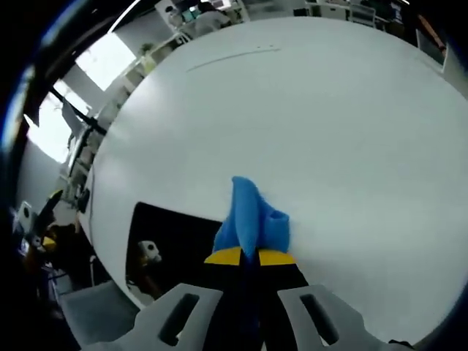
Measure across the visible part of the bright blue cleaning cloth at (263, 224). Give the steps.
Real size ≈ 4.9 cm
Edges: (228, 214), (289, 232)
Size in pixels = sqrt((289 - 228)^2 + (232 - 214)^2) = 64 px
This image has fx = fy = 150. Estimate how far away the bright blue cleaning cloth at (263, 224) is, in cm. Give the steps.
Depth = focal length * real size / size in pixels = 150 * 4.9 / 64 = 11.5 cm
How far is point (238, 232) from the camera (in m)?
0.11
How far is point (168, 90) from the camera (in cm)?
35.1
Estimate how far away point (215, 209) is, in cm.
16.4
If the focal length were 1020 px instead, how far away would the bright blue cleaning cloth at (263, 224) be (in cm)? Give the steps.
Depth = focal length * real size / size in pixels = 1020 * 4.9 / 64 = 78.1 cm
